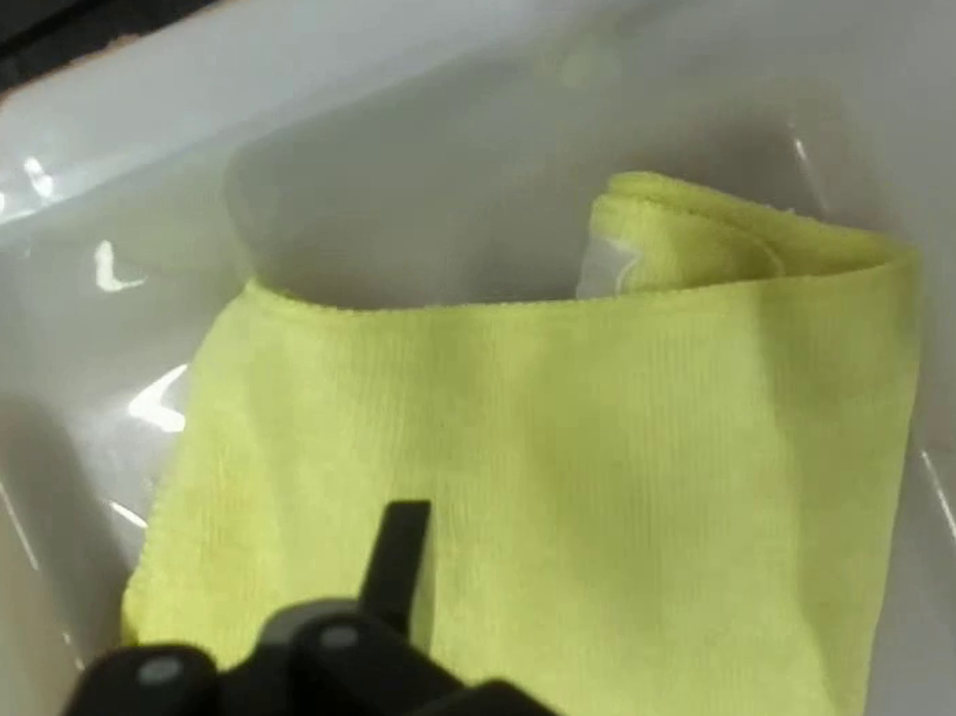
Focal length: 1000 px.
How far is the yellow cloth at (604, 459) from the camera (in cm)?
21.3
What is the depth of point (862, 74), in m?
0.222
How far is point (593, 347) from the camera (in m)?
0.207
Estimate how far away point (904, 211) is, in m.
0.227
